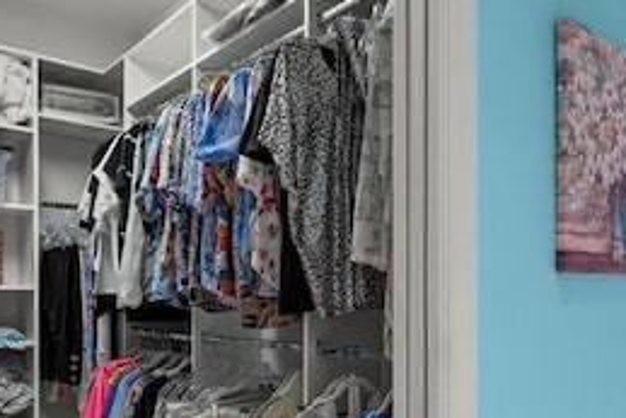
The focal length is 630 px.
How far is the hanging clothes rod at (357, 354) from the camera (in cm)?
190.5
